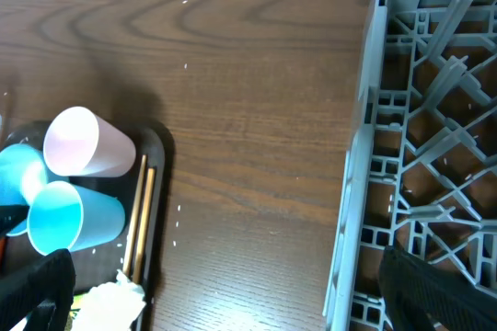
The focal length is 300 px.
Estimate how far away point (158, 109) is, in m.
0.40
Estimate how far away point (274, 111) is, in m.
0.34
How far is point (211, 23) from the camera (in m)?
0.40
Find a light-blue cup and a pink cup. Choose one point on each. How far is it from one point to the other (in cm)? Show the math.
Light-blue cup: at (96, 216), depth ≈ 32.3 cm
Pink cup: at (89, 150), depth ≈ 32.0 cm
Gap across the image ≈ 7.2 cm
Depth gap = 32.3 - 32.0 = 0.3 cm
Straight-line distance = √(gap across the image² + depth gap²) = √(7.2² + 0.3²) = 7.2 cm
